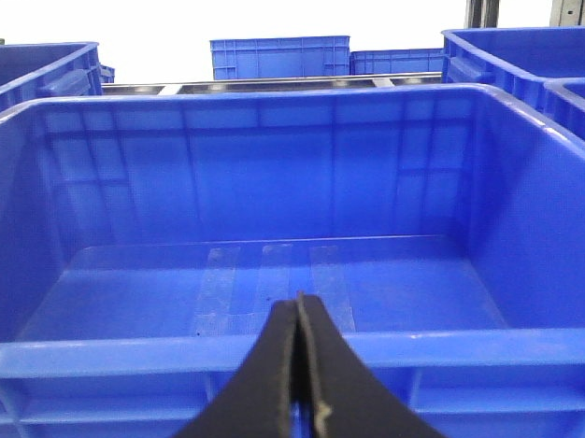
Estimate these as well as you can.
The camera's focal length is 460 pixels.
If I'm looking through this camera, how far away is the point at (x=577, y=205) in cm? 28.4 cm
If I'm looking through this camera, how far away is the point at (x=40, y=199) in cm? 42.0 cm
If I'm looking through this camera, how far away is the point at (x=371, y=148) in cm? 44.0 cm
If I'm looking through this camera, how far away is the point at (x=346, y=251) in cm? 47.4 cm
If I'm looking through this camera, how far away is the point at (x=72, y=191) in cm? 45.8 cm
If I'm looking through this camera, how far away is the point at (x=195, y=212) in cm? 47.3 cm
does the point at (x=46, y=116) exceed 88 cm in distance from the camera nope
In the actual world, the point at (x=577, y=205) is how far from the point at (x=346, y=251) in cm? 22.7 cm
